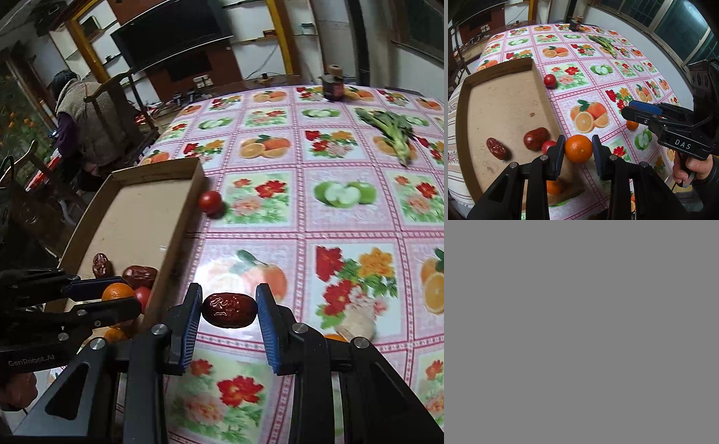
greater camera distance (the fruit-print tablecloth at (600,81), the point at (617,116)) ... fruit-print tablecloth at (600,81)
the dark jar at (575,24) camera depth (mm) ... 400
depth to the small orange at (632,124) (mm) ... 227
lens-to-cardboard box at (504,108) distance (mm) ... 178
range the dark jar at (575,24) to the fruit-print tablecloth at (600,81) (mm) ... 381
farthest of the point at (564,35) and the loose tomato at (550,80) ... point at (564,35)
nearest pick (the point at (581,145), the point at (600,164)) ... point at (600,164)
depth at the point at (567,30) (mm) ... 428
